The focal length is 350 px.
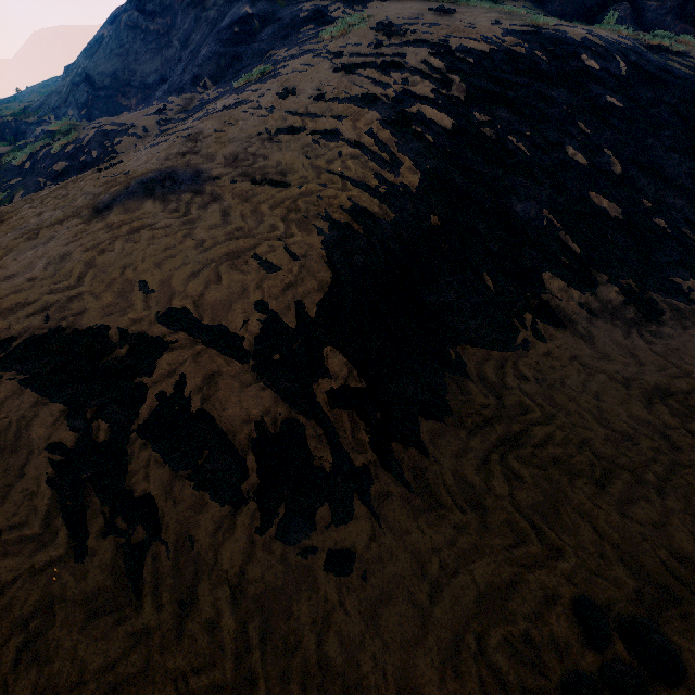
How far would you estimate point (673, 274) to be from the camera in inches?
209

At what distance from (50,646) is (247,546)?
101 centimetres

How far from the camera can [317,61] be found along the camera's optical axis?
8125mm

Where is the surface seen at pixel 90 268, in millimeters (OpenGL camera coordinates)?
(-2506, 768, -3391)

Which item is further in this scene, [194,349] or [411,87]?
[411,87]

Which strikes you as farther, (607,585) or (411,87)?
(411,87)

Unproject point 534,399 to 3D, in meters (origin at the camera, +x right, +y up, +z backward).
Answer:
(1.94, -0.53, -3.60)

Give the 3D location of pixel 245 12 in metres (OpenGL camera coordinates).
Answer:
(-4.02, 13.25, -13.74)

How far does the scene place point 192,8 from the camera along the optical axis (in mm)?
17047

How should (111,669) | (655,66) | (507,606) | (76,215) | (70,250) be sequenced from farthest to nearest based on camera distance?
(655,66)
(76,215)
(70,250)
(507,606)
(111,669)

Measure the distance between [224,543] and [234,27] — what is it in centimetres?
1801

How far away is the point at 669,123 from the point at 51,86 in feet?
164

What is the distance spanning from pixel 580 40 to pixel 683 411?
30.8 feet

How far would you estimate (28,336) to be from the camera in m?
2.82

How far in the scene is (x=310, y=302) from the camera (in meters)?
3.03

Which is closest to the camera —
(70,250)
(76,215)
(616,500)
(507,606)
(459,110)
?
(507,606)

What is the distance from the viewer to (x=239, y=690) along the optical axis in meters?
1.68

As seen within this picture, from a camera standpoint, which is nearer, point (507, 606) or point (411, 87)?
point (507, 606)

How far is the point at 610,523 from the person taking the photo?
2.44m

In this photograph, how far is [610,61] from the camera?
783 centimetres

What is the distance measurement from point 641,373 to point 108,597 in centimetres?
521

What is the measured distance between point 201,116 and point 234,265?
6469mm

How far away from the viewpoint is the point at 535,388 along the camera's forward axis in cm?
373
